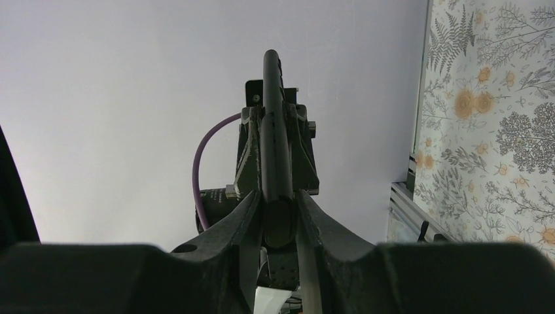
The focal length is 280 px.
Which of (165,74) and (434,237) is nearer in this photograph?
(434,237)

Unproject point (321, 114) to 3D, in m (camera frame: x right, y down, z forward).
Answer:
(0.096, -0.106, 0.659)

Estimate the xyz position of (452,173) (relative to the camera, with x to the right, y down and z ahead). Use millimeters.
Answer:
(293, 23, 478)

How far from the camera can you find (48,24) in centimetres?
57.3

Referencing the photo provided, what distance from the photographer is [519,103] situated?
34.1 centimetres

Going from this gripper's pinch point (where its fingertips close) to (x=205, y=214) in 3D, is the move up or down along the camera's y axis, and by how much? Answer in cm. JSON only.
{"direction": "down", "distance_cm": 4.2}

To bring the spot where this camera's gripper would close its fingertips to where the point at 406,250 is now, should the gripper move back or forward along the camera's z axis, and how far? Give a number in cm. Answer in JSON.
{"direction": "back", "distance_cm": 11.6}

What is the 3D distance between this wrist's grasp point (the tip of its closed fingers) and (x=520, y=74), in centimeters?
36.7

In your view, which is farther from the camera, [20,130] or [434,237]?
[20,130]

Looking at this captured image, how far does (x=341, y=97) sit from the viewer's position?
0.65 metres

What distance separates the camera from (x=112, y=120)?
643 millimetres

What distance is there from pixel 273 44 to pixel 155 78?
0.27 metres

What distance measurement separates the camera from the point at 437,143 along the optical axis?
515mm

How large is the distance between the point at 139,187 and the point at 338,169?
497mm

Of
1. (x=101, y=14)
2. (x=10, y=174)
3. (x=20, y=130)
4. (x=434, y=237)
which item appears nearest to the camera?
(x=434, y=237)

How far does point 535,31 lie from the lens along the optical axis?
12.41 inches

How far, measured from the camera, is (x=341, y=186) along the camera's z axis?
0.72m

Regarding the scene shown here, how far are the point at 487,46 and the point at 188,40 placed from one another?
1.740 feet

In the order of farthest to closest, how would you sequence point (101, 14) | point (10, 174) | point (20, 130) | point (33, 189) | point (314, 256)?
point (10, 174)
point (33, 189)
point (20, 130)
point (101, 14)
point (314, 256)

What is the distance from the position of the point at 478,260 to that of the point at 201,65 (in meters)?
0.65

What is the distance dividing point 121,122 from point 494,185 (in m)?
0.72

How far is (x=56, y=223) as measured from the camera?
726mm

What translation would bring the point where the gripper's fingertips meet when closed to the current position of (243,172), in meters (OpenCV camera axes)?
(-0.026, -0.009, 0.061)

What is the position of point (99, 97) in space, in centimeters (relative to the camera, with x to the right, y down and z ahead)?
(-40.3, -14.0, 62.4)

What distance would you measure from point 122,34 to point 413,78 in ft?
2.09

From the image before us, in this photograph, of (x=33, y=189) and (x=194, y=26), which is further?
(x=33, y=189)

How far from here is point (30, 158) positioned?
2.189 ft
